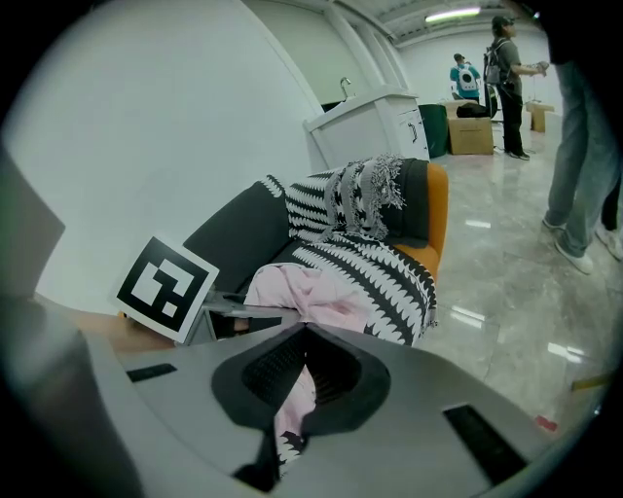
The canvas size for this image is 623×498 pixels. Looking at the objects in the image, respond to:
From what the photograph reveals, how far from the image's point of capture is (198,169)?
1.532 feet

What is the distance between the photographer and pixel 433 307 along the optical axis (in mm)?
256

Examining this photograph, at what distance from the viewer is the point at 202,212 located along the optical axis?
0.52 metres

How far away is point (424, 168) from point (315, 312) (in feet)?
1.12

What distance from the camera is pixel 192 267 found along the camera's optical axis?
9.2cm

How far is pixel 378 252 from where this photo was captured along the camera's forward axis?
33.0cm

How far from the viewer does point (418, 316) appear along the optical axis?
22.5cm

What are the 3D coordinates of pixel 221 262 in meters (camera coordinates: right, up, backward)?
(-0.341, -0.046, -0.516)

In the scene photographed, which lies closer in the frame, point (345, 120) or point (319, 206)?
point (319, 206)

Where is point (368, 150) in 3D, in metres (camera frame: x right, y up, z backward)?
(0.287, 0.492, -0.613)

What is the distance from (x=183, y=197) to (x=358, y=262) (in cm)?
67.5

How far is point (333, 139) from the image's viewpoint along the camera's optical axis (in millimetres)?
678

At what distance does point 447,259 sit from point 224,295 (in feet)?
2.54

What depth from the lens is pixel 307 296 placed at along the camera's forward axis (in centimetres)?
18.3

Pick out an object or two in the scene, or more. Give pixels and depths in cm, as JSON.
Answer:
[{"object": "white cabinet", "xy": [380, 122], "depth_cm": 48.0}, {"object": "cloth", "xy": [312, 292], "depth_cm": 18.5}, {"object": "seat", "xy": [390, 267], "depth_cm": 29.3}, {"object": "fringed throw", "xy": [365, 195], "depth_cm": 34.2}]

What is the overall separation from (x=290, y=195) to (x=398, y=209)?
1.423ft

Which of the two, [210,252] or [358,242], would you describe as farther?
[210,252]

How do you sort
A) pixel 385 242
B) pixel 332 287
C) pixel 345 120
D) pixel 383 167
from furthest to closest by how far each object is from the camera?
pixel 345 120 > pixel 385 242 > pixel 383 167 > pixel 332 287
